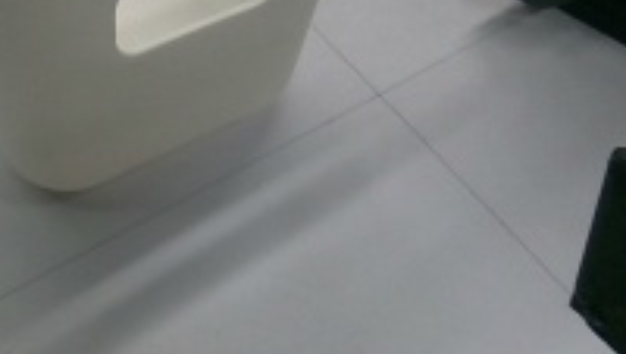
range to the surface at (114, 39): 13.3 centimeters
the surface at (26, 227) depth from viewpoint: 16.9 centimeters
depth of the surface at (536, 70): 23.5 centimeters
